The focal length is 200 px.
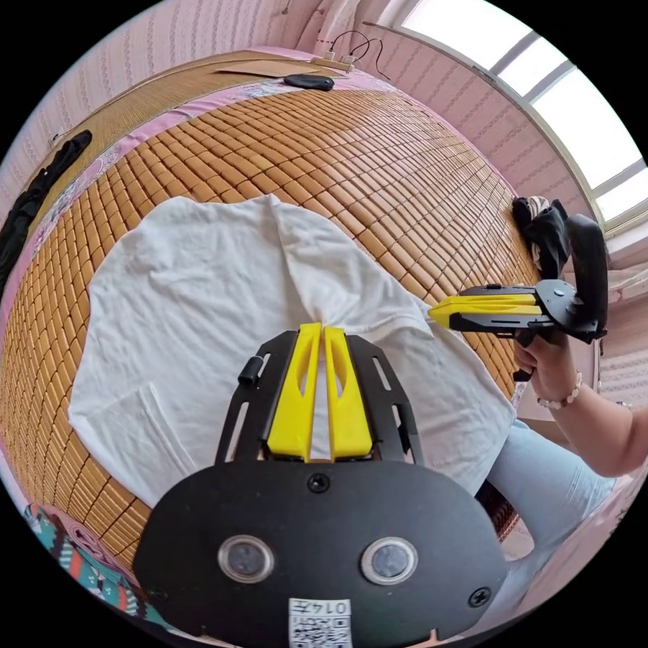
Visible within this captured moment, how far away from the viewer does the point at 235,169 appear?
22.8 cm

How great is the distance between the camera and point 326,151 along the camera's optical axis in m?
0.276

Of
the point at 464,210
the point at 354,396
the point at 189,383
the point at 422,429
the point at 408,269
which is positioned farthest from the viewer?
the point at 464,210

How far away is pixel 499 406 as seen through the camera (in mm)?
260

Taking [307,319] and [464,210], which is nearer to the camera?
[307,319]

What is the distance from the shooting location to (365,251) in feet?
0.815

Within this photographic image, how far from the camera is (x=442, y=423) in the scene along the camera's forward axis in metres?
0.222

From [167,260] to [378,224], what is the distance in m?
0.278

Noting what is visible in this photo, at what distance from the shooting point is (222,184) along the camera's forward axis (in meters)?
0.219

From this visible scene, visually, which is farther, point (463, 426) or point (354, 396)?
point (463, 426)

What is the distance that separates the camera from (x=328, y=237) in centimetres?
23.2

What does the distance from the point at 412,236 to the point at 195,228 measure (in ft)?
0.985

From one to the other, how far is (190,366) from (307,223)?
21.1cm

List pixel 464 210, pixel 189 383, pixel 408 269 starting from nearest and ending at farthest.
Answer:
pixel 189 383
pixel 408 269
pixel 464 210

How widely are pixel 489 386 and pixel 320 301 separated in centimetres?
30.4

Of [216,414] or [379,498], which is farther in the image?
[216,414]

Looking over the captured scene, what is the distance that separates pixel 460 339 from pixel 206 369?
32.6 cm

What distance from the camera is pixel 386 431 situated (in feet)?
0.210

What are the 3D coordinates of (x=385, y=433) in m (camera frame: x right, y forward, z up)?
(0.022, 0.063, -0.039)

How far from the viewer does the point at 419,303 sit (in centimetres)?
24.6

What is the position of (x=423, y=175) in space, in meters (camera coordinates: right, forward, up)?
(0.209, 0.327, 0.314)

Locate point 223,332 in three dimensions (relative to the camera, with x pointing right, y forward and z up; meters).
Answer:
(-0.103, 0.192, -0.008)

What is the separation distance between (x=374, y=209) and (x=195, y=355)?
0.992 feet
